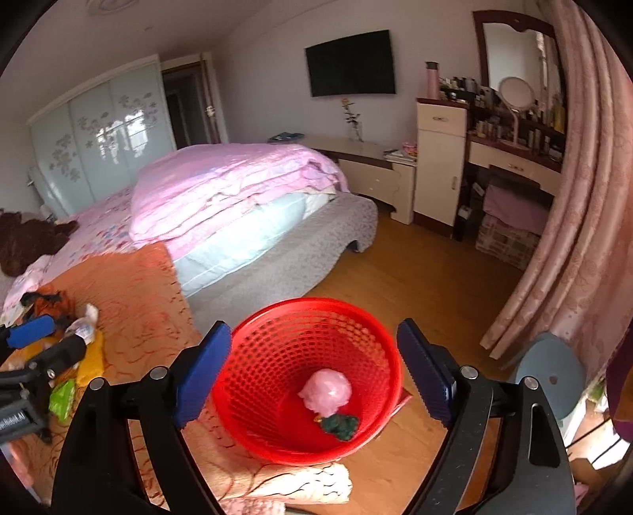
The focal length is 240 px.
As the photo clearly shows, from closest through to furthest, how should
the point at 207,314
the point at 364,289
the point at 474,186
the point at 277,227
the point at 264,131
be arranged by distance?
the point at 207,314 < the point at 277,227 < the point at 364,289 < the point at 474,186 < the point at 264,131

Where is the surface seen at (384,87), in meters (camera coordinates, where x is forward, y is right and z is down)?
(1.386, 0.507, -1.254)

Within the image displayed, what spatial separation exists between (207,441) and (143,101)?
12.987ft

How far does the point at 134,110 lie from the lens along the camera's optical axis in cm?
222.6

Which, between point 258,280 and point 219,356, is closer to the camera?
point 219,356

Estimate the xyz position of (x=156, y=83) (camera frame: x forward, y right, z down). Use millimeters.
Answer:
(2228, -2255, -2531)

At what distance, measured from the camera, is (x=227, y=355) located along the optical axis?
0.346 feet

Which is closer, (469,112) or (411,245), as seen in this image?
(469,112)

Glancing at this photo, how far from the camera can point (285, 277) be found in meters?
0.934

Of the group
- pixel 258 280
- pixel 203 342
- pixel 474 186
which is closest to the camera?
pixel 203 342

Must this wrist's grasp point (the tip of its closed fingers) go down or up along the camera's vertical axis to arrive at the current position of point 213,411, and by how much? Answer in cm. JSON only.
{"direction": "down", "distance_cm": 12.4}

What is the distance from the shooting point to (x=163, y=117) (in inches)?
101.30

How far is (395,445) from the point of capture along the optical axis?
53.7 centimetres

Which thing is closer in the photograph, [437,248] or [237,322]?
[237,322]

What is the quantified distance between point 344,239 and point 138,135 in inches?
134.85

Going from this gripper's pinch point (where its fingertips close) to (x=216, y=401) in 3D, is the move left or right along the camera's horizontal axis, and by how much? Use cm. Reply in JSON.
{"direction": "left", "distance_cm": 10.3}

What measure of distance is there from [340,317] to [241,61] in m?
3.689

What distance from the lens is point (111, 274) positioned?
0.332 meters

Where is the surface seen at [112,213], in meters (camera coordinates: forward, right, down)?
(1.108, -1.250, -0.291)

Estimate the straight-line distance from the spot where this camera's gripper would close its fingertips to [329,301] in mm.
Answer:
178

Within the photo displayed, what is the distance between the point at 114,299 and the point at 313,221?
833 mm

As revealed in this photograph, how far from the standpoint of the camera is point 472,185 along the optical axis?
120.7 cm

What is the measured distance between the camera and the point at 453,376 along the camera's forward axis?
6.7 centimetres

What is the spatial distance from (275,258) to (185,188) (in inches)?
16.62

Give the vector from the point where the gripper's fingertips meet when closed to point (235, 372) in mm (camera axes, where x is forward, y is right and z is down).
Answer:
(138, -98, 101)

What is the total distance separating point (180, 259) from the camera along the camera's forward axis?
71.8cm

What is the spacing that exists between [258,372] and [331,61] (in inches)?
86.43
